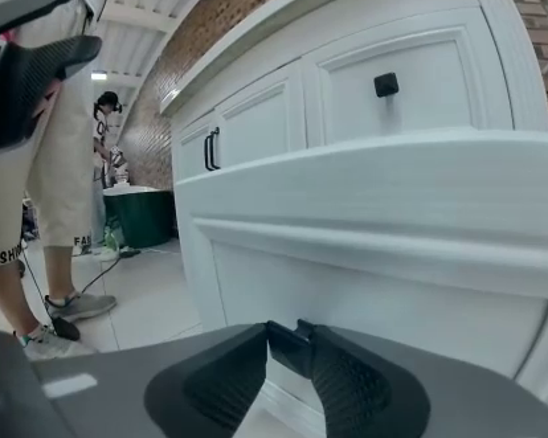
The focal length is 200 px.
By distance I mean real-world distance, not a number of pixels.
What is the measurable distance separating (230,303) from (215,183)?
9.0 centimetres

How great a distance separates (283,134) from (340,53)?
16.6 cm

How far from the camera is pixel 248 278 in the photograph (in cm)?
12.9

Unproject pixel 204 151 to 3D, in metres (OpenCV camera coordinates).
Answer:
(-0.191, -0.185, 0.522)

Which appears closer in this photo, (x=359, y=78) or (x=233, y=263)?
(x=233, y=263)

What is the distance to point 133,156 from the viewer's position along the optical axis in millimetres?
3499

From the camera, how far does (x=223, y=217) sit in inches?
4.99

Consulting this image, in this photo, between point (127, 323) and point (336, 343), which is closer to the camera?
point (336, 343)

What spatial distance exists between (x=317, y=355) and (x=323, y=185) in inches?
3.41

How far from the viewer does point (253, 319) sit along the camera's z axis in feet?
0.43

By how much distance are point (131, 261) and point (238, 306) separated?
160.3cm

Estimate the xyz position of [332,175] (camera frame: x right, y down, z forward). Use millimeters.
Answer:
(25, -19, 81)

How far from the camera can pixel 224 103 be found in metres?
0.47

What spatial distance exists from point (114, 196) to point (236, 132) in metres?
1.79

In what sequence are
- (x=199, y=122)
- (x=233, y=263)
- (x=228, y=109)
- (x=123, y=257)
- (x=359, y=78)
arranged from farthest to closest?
(x=123, y=257)
(x=199, y=122)
(x=228, y=109)
(x=359, y=78)
(x=233, y=263)

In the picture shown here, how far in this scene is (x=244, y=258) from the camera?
5.02 inches

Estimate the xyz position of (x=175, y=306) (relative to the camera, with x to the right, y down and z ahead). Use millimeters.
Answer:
(-393, 339, 707)

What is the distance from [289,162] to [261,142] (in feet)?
1.09

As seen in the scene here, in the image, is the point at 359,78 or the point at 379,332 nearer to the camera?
the point at 379,332

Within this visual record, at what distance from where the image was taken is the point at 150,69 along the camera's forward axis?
248.4cm

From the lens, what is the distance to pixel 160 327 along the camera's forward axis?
57.6 cm

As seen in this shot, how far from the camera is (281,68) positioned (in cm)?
33.1

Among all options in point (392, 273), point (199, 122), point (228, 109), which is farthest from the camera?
point (199, 122)
